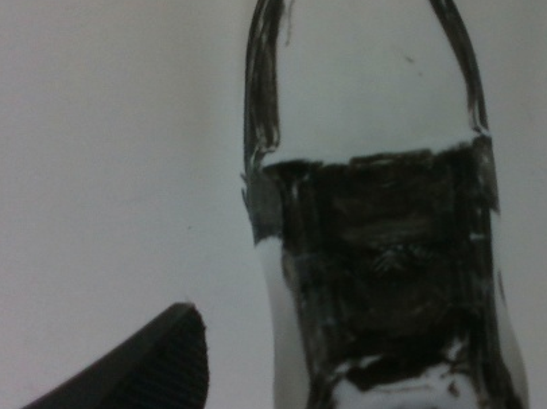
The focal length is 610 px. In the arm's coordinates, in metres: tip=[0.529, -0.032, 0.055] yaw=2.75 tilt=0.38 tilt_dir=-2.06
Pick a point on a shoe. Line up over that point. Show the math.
Shoe: pixel (381, 198)
Where the gripper would land: (395, 345)
Offset right in the picture ≈ -0.004 m
Offset up in the picture ≈ 0.029 m
Picture right, in the arm's axes = (cos(yaw), sin(yaw)) = (cos(2.75), sin(2.75)) = (-0.924, 0.382)
Picture up, in the arm's axes = (-sin(yaw), cos(yaw)) = (-0.382, -0.924)
Move = offset right * picture right + offset up * picture up = -0.004 * (-0.924, 0.382) + 0.029 * (-0.382, -0.924) = (-0.007, -0.028) m
Target = tip + move = (0.529, -0.032) + (-0.007, -0.028) = (0.522, -0.060) m
Length of the move = sqrt((-0.007)^2 + (-0.028)^2) = 0.029 m
Lined up already (within 0.02 m)? 0.029 >= 0.02, so no
